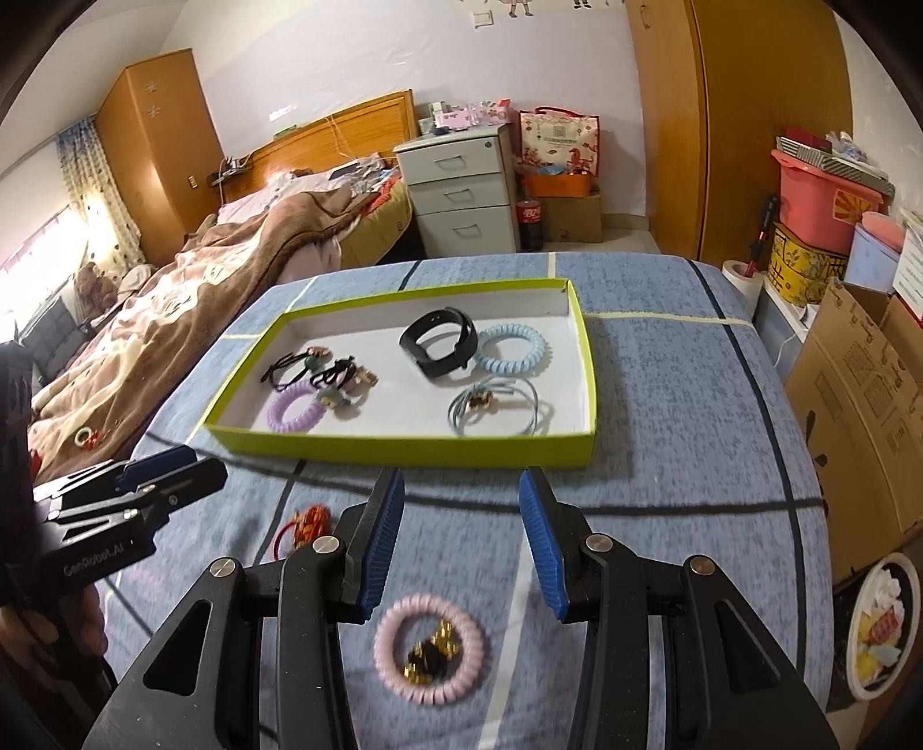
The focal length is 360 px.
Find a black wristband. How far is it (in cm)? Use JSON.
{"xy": [466, 345], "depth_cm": 24.2}
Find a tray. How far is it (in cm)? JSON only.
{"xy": [398, 423], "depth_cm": 23.3}
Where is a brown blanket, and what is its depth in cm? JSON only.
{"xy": [168, 321], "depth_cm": 68.1}
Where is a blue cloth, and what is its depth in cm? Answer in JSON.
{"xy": [700, 459], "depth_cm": 16.6}
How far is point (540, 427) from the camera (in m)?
0.208
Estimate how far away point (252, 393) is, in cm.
28.3
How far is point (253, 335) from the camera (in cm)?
38.0
